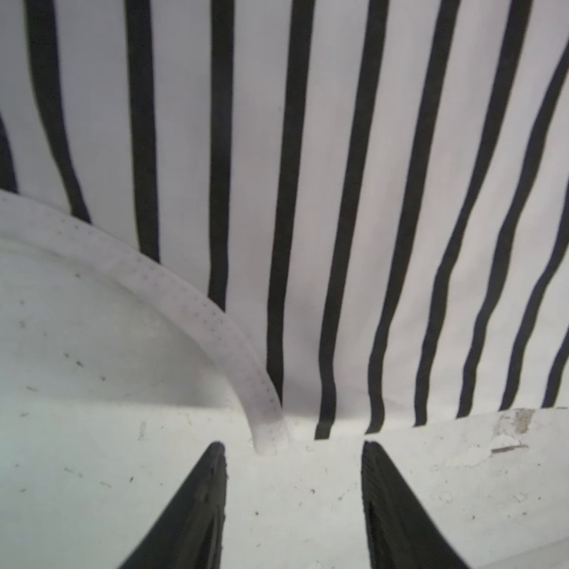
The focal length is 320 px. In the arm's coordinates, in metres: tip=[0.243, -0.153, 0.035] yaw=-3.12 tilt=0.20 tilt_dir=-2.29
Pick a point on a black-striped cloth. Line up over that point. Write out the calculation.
Black-striped cloth: pixel (452, 192)
Where the gripper would land: (286, 412)
Offset right in the image ≈ 0.051 m
Offset up in the image ≈ 0.071 m
Image right, in the arm's axes = (cos(yaw), sin(yaw)) = (cos(-3.12), sin(-3.12)) = (-1.000, -0.022)
Image up, in the arm's axes = (-sin(yaw), cos(yaw)) = (0.022, -1.000)
Move = offset right × image right + offset up × image up = 0.051 × (-1.000, -0.022) + 0.071 × (0.022, -1.000) = (-0.049, -0.072) m
Target = tip + move = (0.243, -0.153) + (-0.049, -0.072) = (0.194, -0.225) m
Length of the move = √((-0.049)² + (-0.072)²) = 0.087 m
Already lined up (within 0.02 m)? 0.087 ≥ 0.02, so no
